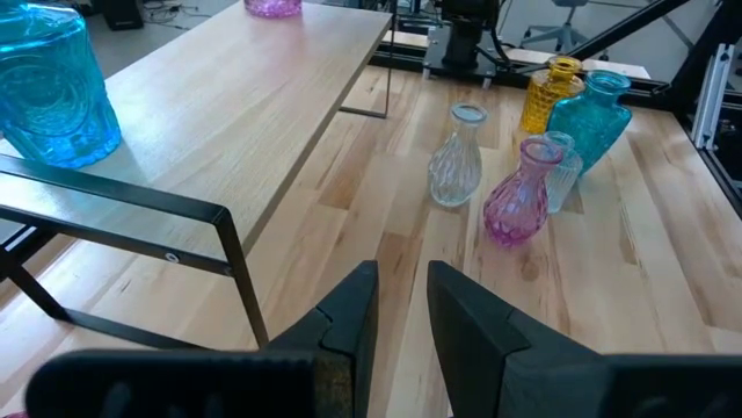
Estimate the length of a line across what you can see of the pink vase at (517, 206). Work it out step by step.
True size ≈ 11.2 cm
Opposite edges: (496, 242), (556, 145)
Size in pixels = √((556 − 496)² + (242 − 145)²) = 114 px
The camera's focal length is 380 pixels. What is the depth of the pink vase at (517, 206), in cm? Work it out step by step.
Distance = focal length × true size ÷ size in pixels = 380 × 11.2 ÷ 114 = 37.3 cm
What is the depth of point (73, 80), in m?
0.21
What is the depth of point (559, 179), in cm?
40.3
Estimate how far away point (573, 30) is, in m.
2.94
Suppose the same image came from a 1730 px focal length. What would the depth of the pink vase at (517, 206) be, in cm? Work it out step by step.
Distance = focal length × true size ÷ size in pixels = 1730 × 11.2 ÷ 114 = 170.0 cm
